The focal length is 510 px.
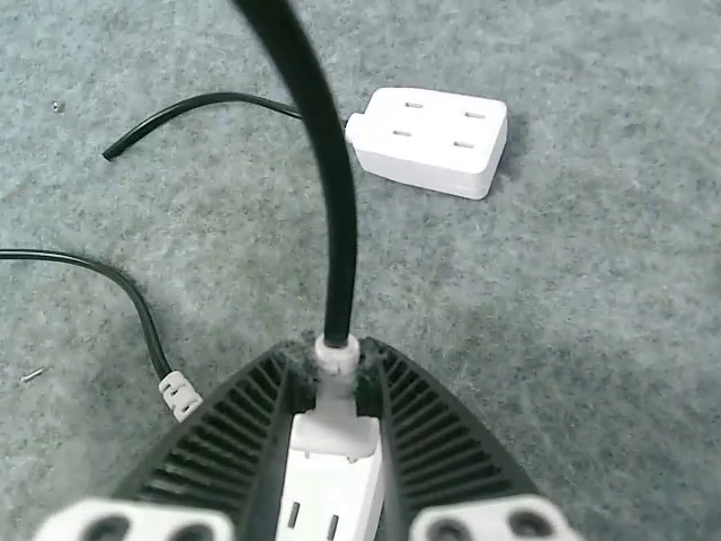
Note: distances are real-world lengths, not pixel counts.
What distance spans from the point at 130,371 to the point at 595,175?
19.8cm

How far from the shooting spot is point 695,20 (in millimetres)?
194

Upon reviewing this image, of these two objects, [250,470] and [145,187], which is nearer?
[250,470]

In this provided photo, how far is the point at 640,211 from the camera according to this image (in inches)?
6.98

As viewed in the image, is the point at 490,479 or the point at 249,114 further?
the point at 249,114

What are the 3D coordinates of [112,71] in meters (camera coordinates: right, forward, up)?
(-0.143, 0.303, 0.114)

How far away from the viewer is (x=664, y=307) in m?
0.165

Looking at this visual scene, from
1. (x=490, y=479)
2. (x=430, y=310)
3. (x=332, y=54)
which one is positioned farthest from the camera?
(x=332, y=54)

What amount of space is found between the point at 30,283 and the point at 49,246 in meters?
0.021

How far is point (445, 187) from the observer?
19.6cm

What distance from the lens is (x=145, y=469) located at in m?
0.084

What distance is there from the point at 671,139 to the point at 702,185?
2.0cm

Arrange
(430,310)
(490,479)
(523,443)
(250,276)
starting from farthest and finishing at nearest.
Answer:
1. (250,276)
2. (430,310)
3. (523,443)
4. (490,479)

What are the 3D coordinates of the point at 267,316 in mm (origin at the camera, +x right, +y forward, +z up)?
(-35, 204, -20)

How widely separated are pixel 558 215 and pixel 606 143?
3.3cm

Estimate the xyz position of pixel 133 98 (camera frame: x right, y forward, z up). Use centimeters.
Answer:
(-12.4, 28.8, 9.3)

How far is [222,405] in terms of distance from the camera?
0.325ft

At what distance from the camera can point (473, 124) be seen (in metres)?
0.186

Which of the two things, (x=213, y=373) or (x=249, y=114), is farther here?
(x=249, y=114)

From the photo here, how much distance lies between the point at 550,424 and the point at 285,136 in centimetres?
16.5

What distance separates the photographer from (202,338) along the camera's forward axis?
0.209 m

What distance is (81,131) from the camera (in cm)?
29.2
